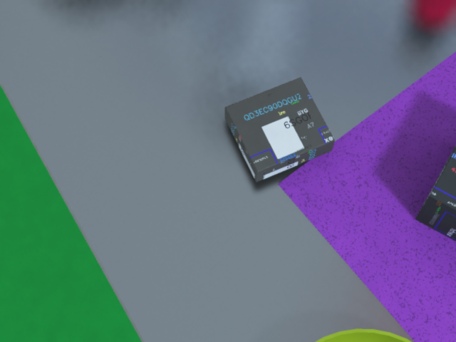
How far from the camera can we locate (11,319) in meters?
1.52

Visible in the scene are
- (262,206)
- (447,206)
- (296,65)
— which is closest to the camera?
(447,206)

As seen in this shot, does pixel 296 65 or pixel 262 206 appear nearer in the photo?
pixel 262 206

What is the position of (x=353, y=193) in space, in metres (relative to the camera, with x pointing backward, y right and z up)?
(-0.844, 0.122, -0.022)

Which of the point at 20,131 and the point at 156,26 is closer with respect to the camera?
the point at 156,26

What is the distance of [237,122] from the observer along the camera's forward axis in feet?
2.77

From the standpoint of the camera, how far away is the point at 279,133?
2.752 feet

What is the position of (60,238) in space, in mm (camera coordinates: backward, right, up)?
(-1573, -302, -122)

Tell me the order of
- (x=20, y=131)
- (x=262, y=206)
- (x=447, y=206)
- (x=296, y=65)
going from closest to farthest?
(x=447, y=206)
(x=262, y=206)
(x=296, y=65)
(x=20, y=131)

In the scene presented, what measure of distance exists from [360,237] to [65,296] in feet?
2.73

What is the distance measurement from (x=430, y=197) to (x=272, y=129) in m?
0.17

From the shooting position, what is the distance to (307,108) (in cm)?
84.9

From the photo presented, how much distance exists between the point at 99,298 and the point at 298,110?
2.609ft

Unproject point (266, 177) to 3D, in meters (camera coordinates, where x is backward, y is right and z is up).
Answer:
(-0.848, 0.037, -0.007)

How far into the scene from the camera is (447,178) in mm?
781

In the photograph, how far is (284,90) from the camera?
2.811 feet

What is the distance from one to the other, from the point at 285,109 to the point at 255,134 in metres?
0.04

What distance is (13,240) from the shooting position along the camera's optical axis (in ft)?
5.15

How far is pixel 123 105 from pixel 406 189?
0.963 feet

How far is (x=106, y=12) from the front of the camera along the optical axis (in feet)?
3.03

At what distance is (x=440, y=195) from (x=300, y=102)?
0.17 m

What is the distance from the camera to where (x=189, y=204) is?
0.84 metres
